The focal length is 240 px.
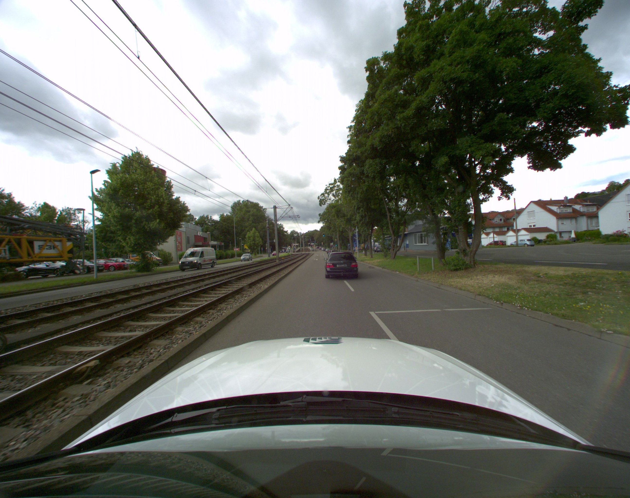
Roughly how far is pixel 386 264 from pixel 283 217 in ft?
59.2

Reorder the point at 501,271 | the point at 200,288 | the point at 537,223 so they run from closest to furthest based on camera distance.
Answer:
the point at 501,271 < the point at 200,288 < the point at 537,223

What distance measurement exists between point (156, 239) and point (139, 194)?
4671 mm

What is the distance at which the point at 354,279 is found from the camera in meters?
12.0

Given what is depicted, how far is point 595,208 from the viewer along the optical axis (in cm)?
5133

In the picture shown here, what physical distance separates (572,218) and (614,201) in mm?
9847

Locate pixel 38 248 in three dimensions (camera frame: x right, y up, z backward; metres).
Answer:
(-13.48, -0.02, -11.32)

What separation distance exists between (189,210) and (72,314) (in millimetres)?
22180

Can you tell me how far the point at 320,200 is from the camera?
45.9 metres

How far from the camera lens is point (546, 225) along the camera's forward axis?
173 feet

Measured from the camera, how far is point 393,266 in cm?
1591

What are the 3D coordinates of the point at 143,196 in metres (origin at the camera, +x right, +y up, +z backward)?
(-17.65, 5.03, -23.62)

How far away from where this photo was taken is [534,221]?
5533 cm

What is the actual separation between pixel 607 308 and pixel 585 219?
69845 mm

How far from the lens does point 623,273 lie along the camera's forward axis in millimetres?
6432

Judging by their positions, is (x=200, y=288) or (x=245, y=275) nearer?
(x=200, y=288)

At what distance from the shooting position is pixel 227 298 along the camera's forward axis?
23.9ft

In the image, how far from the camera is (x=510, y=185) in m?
11.7

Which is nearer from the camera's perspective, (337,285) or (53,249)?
(337,285)

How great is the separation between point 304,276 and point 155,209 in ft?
55.1

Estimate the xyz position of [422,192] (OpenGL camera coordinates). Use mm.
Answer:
(5557, 2943, -12714)

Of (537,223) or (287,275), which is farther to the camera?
(537,223)

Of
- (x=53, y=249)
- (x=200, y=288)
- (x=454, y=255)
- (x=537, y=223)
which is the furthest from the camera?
(x=537, y=223)
